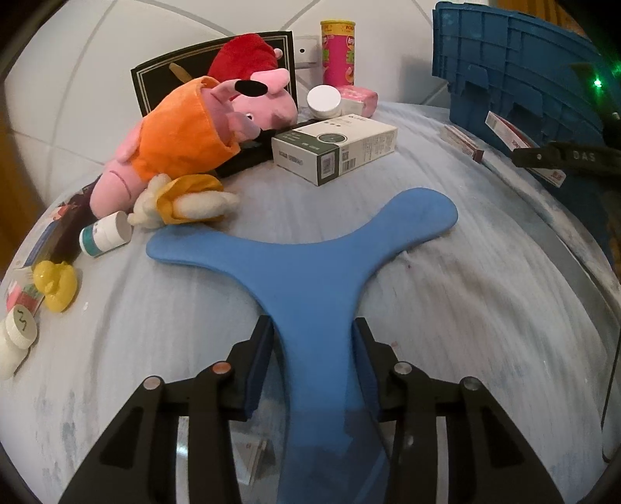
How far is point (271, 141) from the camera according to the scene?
24.3cm

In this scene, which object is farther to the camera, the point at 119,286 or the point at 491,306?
the point at 119,286

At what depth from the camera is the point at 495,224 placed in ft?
0.588

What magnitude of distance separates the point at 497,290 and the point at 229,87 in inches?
10.57

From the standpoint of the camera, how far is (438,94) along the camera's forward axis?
50.8cm

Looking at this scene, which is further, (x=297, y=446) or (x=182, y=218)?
(x=182, y=218)

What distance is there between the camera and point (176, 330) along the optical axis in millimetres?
131

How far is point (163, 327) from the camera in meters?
0.131

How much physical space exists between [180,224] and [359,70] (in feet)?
1.842

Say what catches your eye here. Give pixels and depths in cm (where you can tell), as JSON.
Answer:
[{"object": "small bottle", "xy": [104, 235], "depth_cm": 16.3}, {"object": "pink pig plush", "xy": [182, 132], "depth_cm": 15.5}, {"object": "crate", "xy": [504, 77]}, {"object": "pink snack can", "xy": [337, 54]}, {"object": "blue three-armed boomerang", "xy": [306, 252], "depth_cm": 14.6}, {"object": "yellow duck", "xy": [56, 285]}]

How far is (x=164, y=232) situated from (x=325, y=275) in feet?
0.450

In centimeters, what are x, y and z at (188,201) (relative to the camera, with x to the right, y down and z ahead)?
(-8.9, -4.5, 15.7)

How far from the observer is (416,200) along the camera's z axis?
17.7 cm

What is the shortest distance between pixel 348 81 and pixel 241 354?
0.495m

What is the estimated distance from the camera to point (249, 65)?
0.237 meters

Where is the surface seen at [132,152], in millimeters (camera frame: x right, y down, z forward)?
(-167, -104, 161)

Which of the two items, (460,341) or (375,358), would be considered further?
(460,341)

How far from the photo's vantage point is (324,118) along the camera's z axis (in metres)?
0.265
